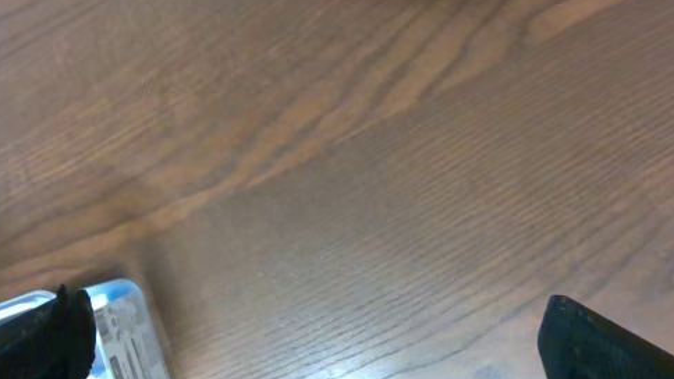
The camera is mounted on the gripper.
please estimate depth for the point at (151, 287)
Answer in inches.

It's about 14in away.

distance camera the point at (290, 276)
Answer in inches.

13in or so.

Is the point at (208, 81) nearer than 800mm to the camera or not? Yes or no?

Yes

